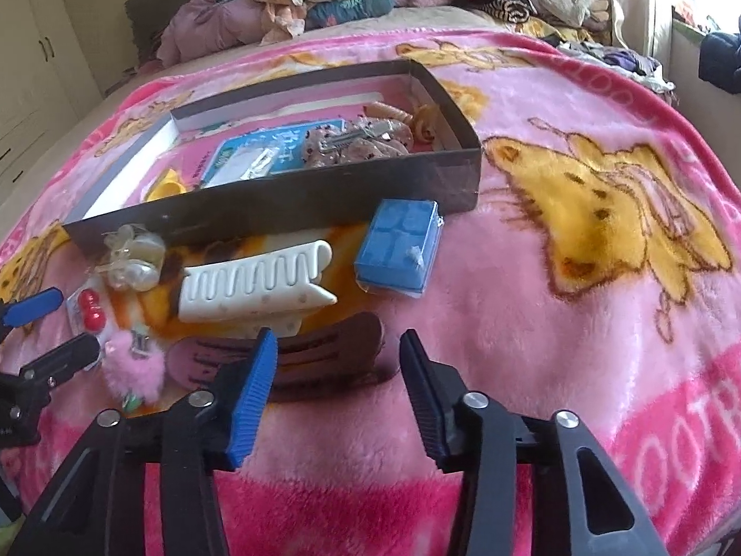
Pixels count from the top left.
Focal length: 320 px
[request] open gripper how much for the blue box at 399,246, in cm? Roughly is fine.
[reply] 3 centimeters wide.
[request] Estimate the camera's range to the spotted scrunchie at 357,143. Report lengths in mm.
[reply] Estimated at 187 millimeters.
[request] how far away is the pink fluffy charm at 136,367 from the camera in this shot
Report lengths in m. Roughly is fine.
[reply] The pink fluffy charm at 136,367 sits about 0.12 meters away.
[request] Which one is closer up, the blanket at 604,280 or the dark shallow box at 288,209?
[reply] That would be the blanket.
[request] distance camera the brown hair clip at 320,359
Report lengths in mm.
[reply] Close to 129 millimeters.
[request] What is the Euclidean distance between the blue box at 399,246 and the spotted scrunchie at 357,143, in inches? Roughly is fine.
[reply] Straight line: 3 inches.
